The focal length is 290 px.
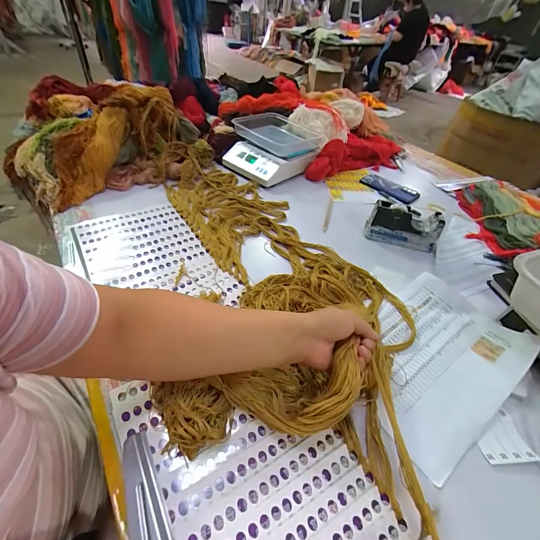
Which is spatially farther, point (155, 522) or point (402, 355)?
point (402, 355)

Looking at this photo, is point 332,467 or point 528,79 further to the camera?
point 528,79

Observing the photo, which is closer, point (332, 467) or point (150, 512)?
point (150, 512)

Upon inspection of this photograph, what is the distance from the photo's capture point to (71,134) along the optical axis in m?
0.670

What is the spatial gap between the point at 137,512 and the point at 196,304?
21.7cm

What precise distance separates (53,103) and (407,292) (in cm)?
107.0

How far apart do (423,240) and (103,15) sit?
242.1 centimetres

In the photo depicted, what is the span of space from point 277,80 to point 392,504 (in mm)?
1337

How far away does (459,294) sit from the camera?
547 mm

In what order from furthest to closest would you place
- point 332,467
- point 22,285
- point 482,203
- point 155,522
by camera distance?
point 482,203
point 332,467
point 155,522
point 22,285

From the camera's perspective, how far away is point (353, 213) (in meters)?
0.773

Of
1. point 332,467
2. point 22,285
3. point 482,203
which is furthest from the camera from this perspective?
point 482,203

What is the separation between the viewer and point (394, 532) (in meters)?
0.298

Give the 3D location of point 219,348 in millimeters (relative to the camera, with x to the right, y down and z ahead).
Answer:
(-59, 92, 334)

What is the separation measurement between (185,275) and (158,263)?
0.066 metres

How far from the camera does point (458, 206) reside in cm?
78.3

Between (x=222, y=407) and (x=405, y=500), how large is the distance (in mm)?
226

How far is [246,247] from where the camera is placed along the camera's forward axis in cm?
60.6

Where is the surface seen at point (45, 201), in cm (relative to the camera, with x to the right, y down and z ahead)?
(-51.3, -15.6, 65.6)

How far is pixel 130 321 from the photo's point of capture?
316 millimetres

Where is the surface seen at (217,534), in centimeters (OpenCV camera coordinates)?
(-5.2, 26.4, 28.7)

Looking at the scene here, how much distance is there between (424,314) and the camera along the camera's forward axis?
1.660 feet

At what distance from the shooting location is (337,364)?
1.164ft
